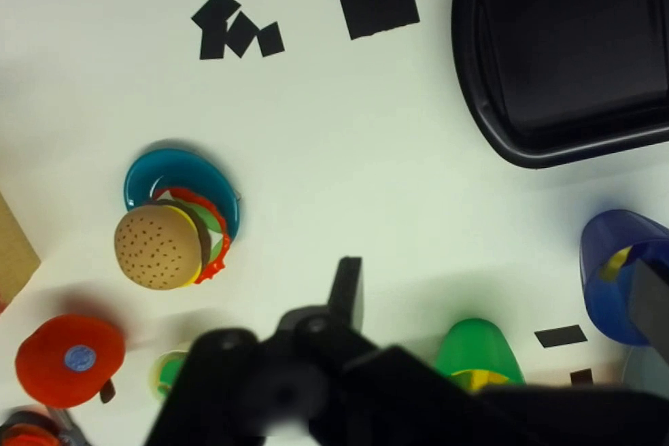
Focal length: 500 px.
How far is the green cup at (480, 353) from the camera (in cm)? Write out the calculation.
True size ≈ 6.0 cm
Edges: (435, 361), (510, 349)
Size in the image = √((510 − 435)² + (361 − 349)²) = 76 px
Distance = focal length × true size / size in the image = 500 × 6.0 / 76 = 39.5 cm
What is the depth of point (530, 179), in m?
0.371
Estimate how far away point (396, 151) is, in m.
0.377
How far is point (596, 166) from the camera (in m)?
0.361
